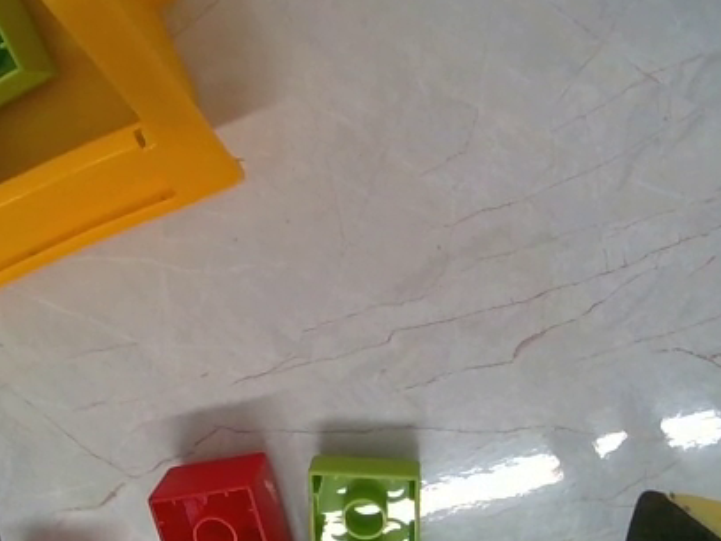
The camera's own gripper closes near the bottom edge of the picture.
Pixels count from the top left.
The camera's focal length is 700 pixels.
What left-right shift would put the TCP in line with the smaller lime brick at (365, 499) (inches)?
=> I'd say 0.7 inches right.
Would the gripper still be short of the smaller lime brick at (365, 499) after advancing 2 inches in the direction it points?
=> Yes
Compute the lateral displacement of the small red block at (220, 517) from the center of the fingertips. Report lengths in inches.
=> Probably 1.0 inches left.
Find the gripper-frame vertical offset from the pointing axis to the orange bin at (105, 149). Report lengths in inches.
=> Around 1.1 inches up, I think.
